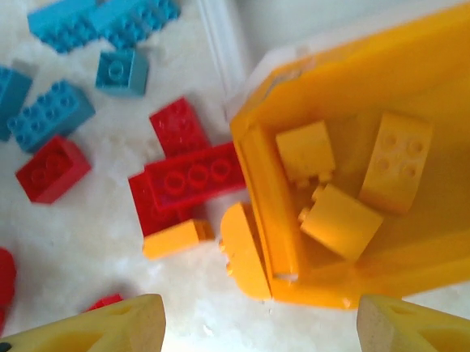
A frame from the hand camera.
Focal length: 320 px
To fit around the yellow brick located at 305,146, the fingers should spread 1.2 in.
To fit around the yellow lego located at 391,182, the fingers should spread 1.2 in.
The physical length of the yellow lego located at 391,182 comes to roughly 2.4 in.
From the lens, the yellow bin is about 7.6 in away.
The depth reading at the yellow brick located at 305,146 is 7.8 in.
